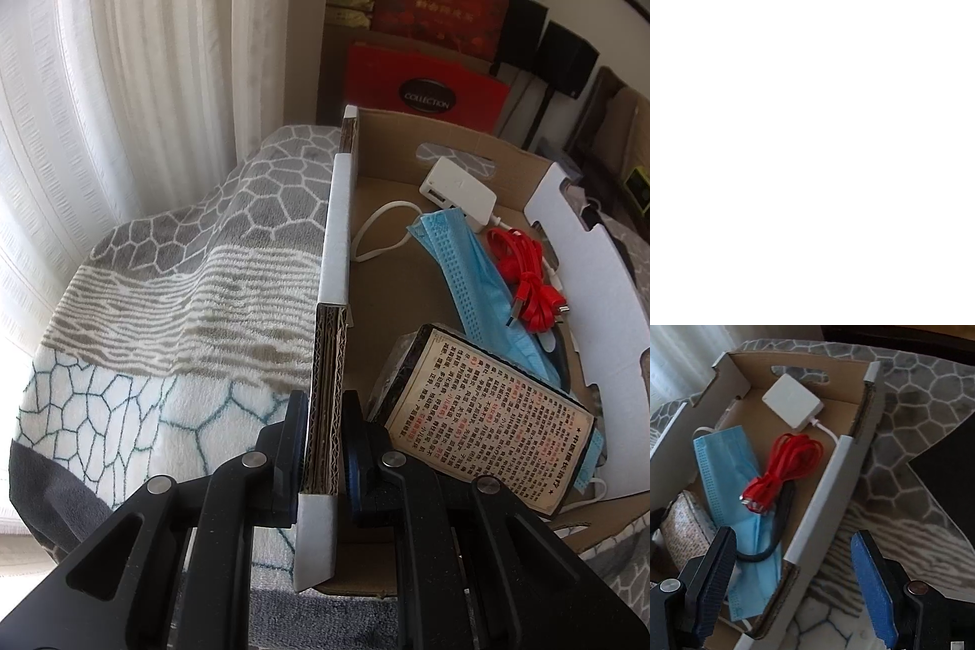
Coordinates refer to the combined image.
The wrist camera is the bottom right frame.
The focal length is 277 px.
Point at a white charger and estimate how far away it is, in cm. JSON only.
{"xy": [792, 400], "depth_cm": 27.3}
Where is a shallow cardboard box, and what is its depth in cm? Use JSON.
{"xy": [823, 496], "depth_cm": 17.1}
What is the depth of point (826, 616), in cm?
18.8
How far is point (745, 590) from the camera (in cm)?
20.1
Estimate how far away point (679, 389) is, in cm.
52.7
